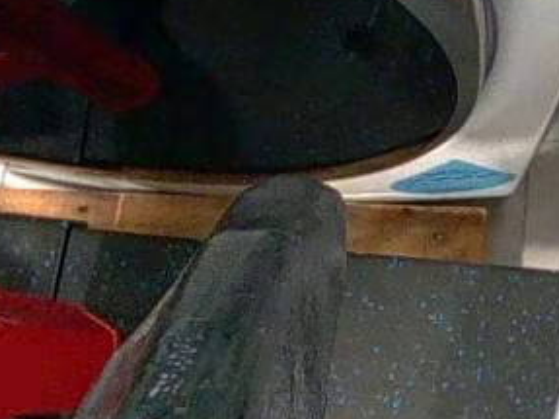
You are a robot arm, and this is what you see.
Comparing pixel (263, 287) and pixel (458, 162), the more distant object is pixel (458, 162).
Measured point to point, pixel (18, 207) and pixel (390, 149) are 44.1 cm apart.
The difference in camera distance, pixel (18, 207) minus pixel (106, 400), is 73.5 cm.
Between pixel (458, 162) and pixel (417, 404), the distance is 20.6 cm.
Judging by eye, pixel (390, 176) is 56.4 cm from the camera.
